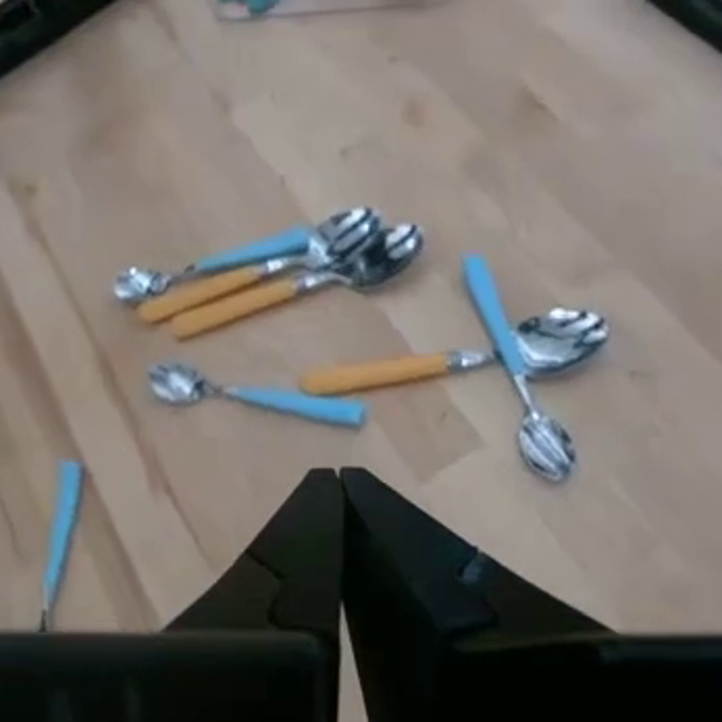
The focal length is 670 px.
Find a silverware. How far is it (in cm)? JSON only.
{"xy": [546, 446], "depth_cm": 39.2}
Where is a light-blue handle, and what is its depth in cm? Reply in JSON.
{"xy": [481, 281], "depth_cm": 44.3}
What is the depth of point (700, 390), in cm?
39.3
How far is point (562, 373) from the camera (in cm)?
41.7
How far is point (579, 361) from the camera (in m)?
0.41
